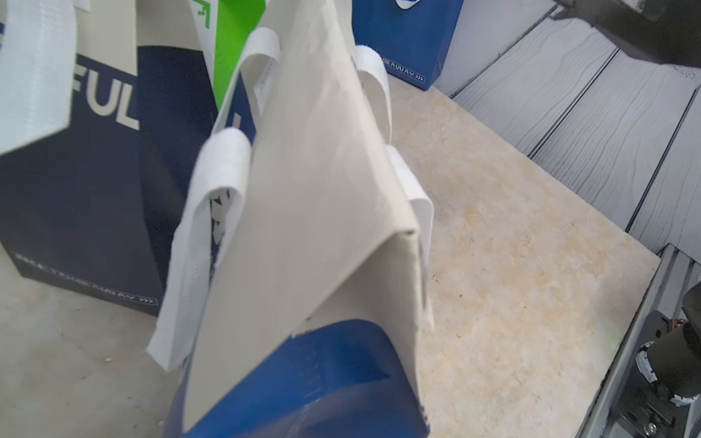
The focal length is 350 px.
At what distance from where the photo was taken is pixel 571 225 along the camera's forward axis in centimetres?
52.0

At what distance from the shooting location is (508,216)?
501 mm

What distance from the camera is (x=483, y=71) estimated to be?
2.377ft

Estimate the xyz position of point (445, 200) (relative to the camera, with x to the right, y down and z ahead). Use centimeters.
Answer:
(14.0, -2.3, 49.4)

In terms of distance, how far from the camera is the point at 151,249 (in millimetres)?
238

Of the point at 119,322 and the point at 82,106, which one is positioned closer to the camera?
the point at 82,106

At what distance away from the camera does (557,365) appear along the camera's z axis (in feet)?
1.115

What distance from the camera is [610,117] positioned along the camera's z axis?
0.570 m

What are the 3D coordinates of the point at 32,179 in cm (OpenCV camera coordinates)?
(-17.7, -1.9, 22.8)

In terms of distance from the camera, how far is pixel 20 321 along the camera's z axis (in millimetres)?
276

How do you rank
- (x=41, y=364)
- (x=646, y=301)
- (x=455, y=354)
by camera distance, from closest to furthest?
(x=41, y=364) → (x=455, y=354) → (x=646, y=301)

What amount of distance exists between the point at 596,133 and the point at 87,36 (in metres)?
0.703

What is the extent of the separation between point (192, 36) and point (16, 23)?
0.079 m

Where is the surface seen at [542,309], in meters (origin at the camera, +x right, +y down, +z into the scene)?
(0.237, 0.104, 0.391)

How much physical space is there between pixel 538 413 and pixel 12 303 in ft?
1.442

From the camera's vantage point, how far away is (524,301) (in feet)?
1.288

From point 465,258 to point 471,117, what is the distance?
37.5 cm

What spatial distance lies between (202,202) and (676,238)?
2.441 ft

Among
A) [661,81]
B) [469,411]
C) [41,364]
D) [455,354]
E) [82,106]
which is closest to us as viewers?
[82,106]

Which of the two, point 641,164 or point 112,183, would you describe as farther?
point 641,164

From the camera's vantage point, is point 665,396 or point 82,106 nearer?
point 82,106

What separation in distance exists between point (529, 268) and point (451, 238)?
0.378 feet

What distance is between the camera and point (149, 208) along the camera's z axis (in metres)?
0.223
